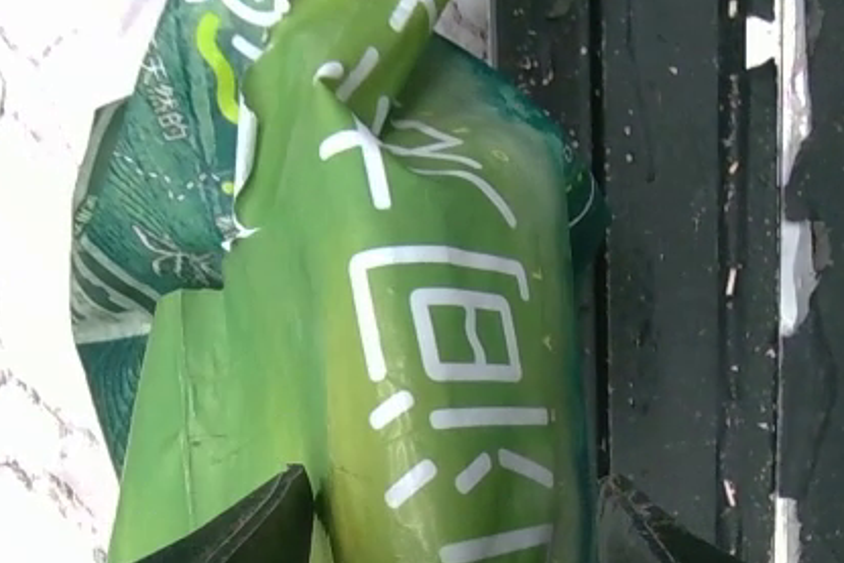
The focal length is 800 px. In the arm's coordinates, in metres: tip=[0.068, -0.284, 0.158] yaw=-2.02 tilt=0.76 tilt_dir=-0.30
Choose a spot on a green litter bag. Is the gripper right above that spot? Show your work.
Green litter bag: at (334, 226)
Going straight down, the gripper lands at: (453, 494)
Gap right in the image ≈ -0.017 m
Gap up in the image ≈ 0.049 m
Image right, in the arm's axes = (cos(yaw), sin(yaw)) = (cos(-2.02), sin(-2.02)) = (-0.434, -0.901)
Image up, in the arm's axes = (-sin(yaw), cos(yaw)) = (0.901, -0.434)
Move = gap right * image right + gap up * image up = -0.017 * (-0.434, -0.901) + 0.049 * (0.901, -0.434) = (0.052, -0.006) m
Target = tip + move = (0.068, -0.284) + (0.052, -0.006) = (0.120, -0.290) m
Length of the move = sqrt(0.052^2 + (-0.006)^2) = 0.052 m
Lined up (within 0.02 m)? 0.052 >= 0.02, so no
